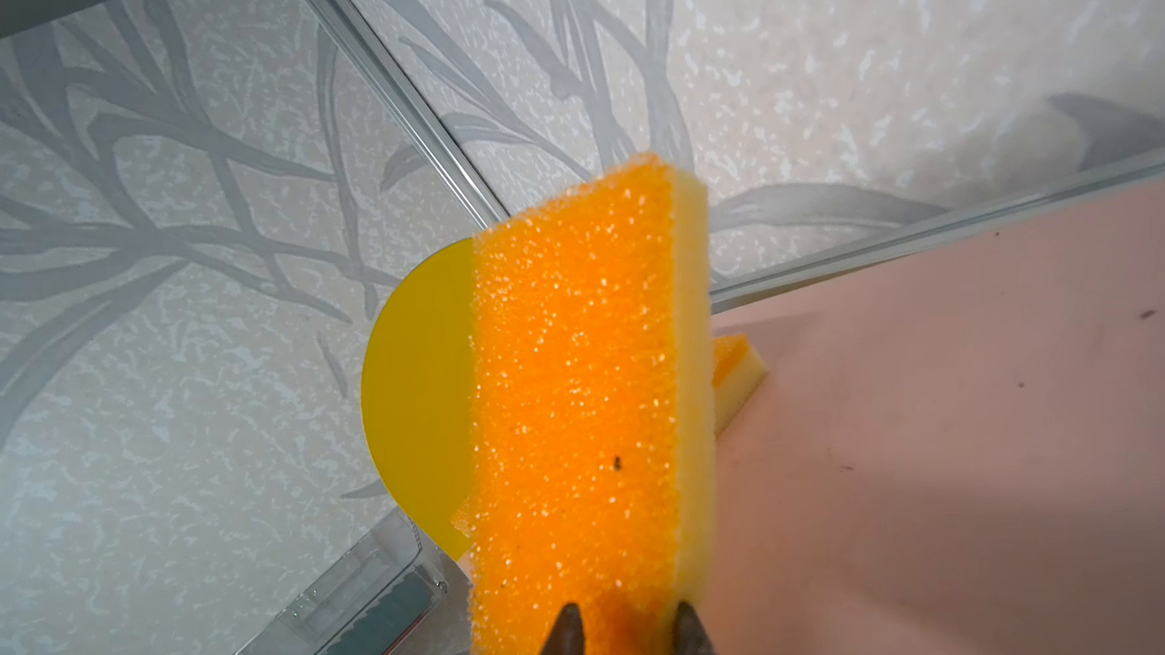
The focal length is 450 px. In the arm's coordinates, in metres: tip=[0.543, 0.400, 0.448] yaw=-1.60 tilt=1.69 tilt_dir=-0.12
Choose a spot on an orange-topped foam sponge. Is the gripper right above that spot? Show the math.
Orange-topped foam sponge: at (587, 513)
Spot straight below the gripper: (624, 631)
Gap right in the image ≈ 0.003 m
Gap up in the image ≈ 0.016 m
Image right, in the arm's axes = (cos(yaw), sin(yaw)) = (cos(-1.60), sin(-1.60)) = (-0.029, -1.000)
Image up, in the arm's axes = (-sin(yaw), cos(yaw)) = (1.000, -0.029)
Move = gap right × image right + gap up × image up = 0.003 × (-0.029, -1.000) + 0.016 × (1.000, -0.029) = (0.016, -0.003) m
Target = tip + move = (0.543, 0.400) + (0.016, -0.003) = (0.559, 0.397) m
Distance to move = √(0.016² + (-0.003)²) = 0.016 m
Lined up (within 0.02 m)? 0.016 < 0.02, so yes
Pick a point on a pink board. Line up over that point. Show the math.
Pink board: at (995, 566)
Spot straight below the gripper: (624, 631)
Gap right in the image ≈ 0.068 m
Gap up in the image ≈ -0.004 m
Image right, in the arm's axes = (cos(yaw), sin(yaw)) = (cos(-1.60), sin(-1.60)) = (-0.029, -1.000)
Image up, in the arm's axes = (-sin(yaw), cos(yaw)) = (1.000, -0.029)
Move = gap right × image right + gap up × image up = 0.068 × (-0.029, -1.000) + (-0.004) × (1.000, -0.029) = (-0.006, -0.068) m
Target = tip + move = (0.543, 0.400) + (-0.006, -0.068) = (0.537, 0.332) m
Distance to move = √((-0.006)² + (-0.068)²) = 0.068 m
Lined up before the move (within 0.02 m)? 0.068 ≥ 0.02, so no
